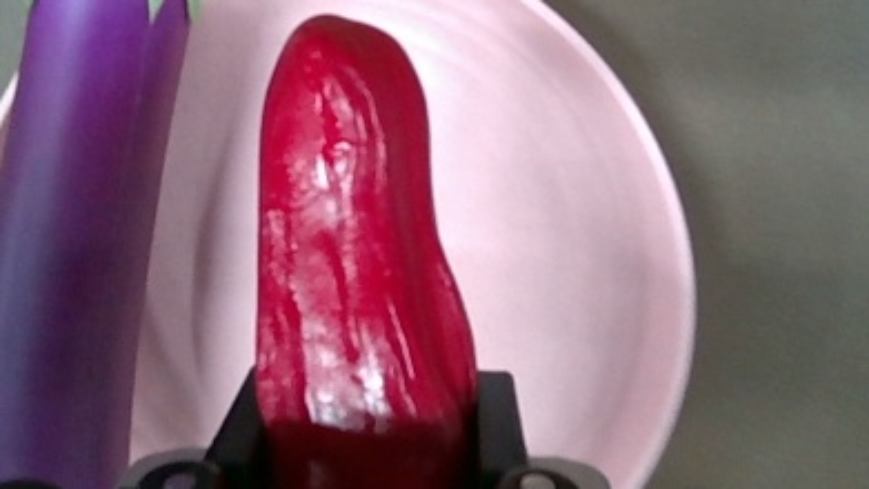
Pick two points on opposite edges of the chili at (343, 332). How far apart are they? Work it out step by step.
Physical size ≈ 3.3 cm
Edges: (256, 332), (470, 332)
Apparent size = 470 - 256 = 214 px
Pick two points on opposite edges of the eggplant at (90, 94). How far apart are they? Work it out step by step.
Physical size ≈ 3.4 cm
Edges: (17, 82), (172, 108)
Apparent size = √((172 - 17)² + (108 - 82)²) = 157 px
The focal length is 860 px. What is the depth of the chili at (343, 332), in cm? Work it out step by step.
Distance from the camera = focal length · physical size / apparent size = 860 · 3.3 / 214 = 13.3 cm
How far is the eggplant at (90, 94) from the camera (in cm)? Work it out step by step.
Distance from the camera = focal length · physical size / apparent size = 860 · 3.4 / 157 = 18.6 cm
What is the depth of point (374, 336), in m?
0.127
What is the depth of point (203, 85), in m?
0.244
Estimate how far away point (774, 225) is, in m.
0.235
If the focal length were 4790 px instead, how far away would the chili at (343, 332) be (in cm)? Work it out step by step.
Distance from the camera = focal length · physical size / apparent size = 4790 · 3.3 / 214 = 73.9 cm
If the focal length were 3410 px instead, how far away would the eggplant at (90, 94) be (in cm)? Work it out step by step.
Distance from the camera = focal length · physical size / apparent size = 3410 · 3.4 / 157 = 73.8 cm
